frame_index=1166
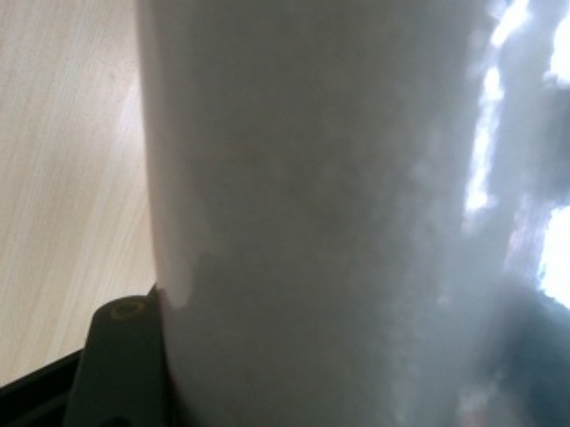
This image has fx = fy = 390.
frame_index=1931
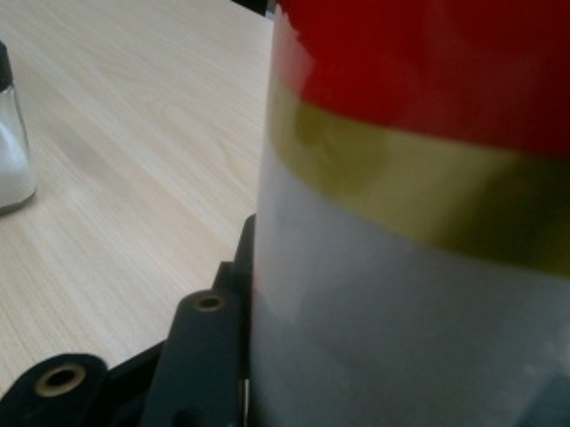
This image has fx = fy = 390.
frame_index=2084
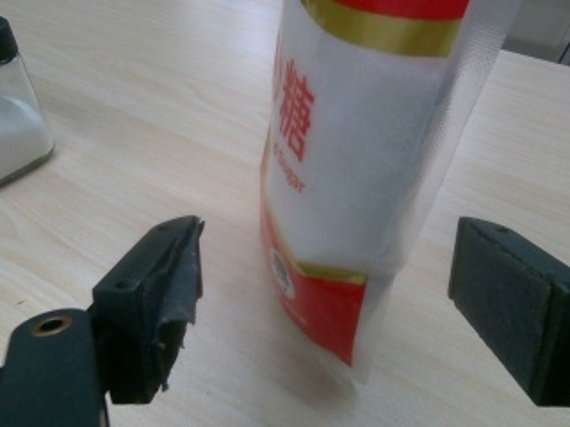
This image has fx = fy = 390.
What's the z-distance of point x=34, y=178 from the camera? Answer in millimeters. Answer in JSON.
{"value_mm": 245}
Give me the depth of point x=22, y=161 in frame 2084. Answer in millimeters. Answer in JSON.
{"value_mm": 237}
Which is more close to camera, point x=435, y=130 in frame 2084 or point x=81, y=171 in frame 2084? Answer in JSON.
{"value": "point x=435, y=130 in frame 2084"}
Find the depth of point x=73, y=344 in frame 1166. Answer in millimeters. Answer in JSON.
{"value_mm": 262}
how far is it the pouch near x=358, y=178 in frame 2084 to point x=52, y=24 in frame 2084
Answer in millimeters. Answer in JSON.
{"value_mm": 469}
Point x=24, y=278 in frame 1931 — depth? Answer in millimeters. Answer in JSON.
{"value_mm": 183}
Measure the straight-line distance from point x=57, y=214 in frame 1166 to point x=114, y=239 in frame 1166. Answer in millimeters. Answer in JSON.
{"value_mm": 64}
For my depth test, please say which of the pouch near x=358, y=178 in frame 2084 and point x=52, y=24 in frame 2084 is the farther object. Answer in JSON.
{"value": "point x=52, y=24 in frame 2084"}
